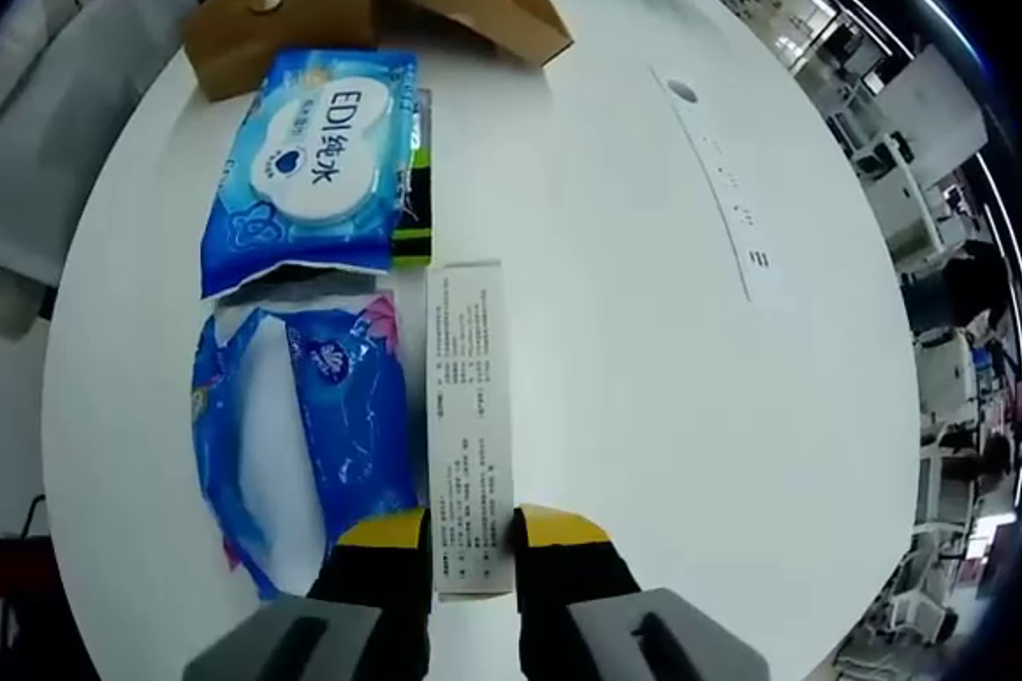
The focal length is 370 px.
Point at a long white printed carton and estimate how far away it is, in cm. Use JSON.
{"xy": [468, 407], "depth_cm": 12.2}
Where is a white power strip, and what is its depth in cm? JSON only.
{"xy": [722, 196], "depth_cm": 25.1}
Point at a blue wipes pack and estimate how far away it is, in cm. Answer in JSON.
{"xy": [317, 162], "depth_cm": 16.3}
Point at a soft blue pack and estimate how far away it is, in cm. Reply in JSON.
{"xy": [289, 444], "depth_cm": 11.2}
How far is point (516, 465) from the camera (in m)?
0.18
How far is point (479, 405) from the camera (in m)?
0.12
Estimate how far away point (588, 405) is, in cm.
19.0
